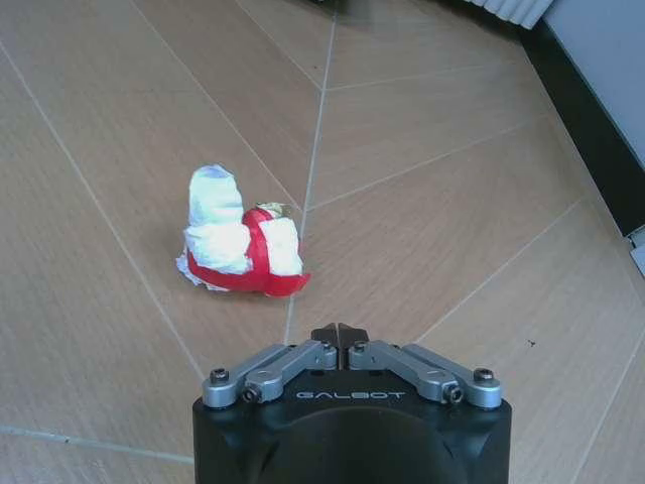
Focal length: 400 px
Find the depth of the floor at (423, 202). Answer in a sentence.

Seen from the camera, the floor at (423, 202) lies at a depth of 16.3 in.

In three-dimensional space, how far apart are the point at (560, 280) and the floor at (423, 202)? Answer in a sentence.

A string stretched from the point at (560, 280) to the floor at (423, 202) would measure 6.7 in.

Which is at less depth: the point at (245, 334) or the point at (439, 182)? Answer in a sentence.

The nearer to the camera, of the point at (245, 334) and the point at (439, 182), is the point at (245, 334).

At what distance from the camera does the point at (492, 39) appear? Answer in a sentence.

The point at (492, 39) is at a depth of 31.7 in.

